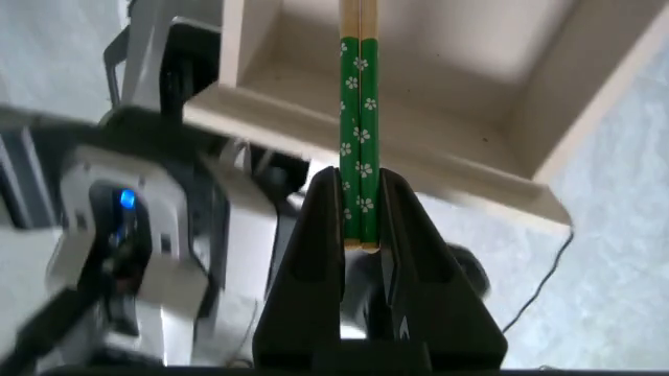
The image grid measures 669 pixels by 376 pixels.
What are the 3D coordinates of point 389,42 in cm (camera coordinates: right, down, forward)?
(7.0, -17.7, 42.3)

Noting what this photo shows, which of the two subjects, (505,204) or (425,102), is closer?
(505,204)

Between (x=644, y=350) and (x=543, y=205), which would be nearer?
(x=543, y=205)

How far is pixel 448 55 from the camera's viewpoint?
1.375ft

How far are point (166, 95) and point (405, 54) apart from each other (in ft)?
1.52

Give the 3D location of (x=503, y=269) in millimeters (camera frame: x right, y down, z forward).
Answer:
(548, 271, 1097)

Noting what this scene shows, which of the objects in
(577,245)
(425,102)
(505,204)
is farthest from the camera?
(577,245)

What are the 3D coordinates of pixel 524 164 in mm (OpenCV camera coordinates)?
(208, -23, 371)

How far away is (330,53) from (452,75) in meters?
0.15

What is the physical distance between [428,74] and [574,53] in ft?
0.50

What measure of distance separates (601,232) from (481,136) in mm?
770

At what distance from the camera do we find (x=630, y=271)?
989mm

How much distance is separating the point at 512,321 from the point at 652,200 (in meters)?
0.63

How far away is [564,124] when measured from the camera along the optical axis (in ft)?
1.07

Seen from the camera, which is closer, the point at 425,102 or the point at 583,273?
the point at 425,102

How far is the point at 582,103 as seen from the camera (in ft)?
1.02

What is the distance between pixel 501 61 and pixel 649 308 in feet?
3.79

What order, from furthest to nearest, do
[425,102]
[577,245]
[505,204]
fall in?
[577,245]
[425,102]
[505,204]

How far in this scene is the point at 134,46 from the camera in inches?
24.12

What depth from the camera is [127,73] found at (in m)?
0.64

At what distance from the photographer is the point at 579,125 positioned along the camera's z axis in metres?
0.31

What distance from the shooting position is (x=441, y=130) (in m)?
0.40

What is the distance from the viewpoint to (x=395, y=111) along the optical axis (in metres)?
0.42
